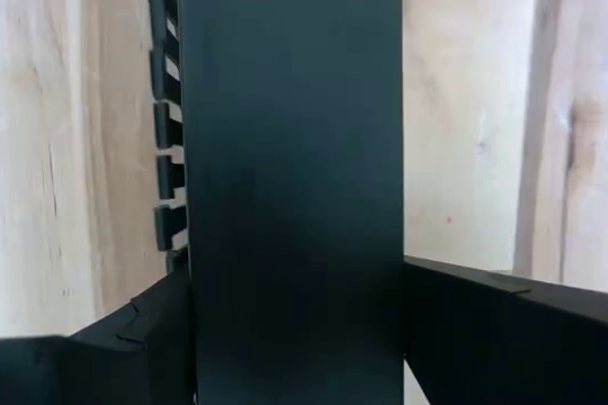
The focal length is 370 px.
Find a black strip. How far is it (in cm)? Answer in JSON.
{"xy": [167, 232], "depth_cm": 15.1}
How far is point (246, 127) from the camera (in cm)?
8.1
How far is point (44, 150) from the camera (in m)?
0.150
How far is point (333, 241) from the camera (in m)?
0.084
